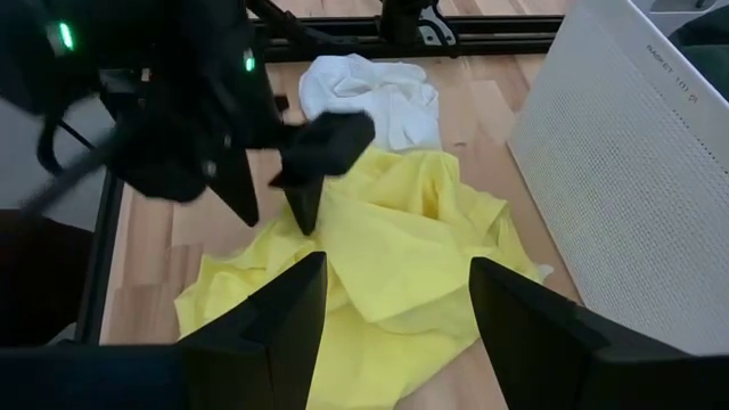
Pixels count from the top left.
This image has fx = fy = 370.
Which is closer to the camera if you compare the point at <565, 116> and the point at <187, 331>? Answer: The point at <187, 331>
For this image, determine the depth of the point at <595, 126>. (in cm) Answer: 32.6cm
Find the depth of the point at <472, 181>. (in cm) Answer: 44.9cm
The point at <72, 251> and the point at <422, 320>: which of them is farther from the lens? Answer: The point at <72, 251>
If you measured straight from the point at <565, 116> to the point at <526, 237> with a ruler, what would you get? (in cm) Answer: 13.6cm
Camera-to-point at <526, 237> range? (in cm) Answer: 41.7cm
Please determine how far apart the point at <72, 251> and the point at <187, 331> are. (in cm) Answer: 46.6cm
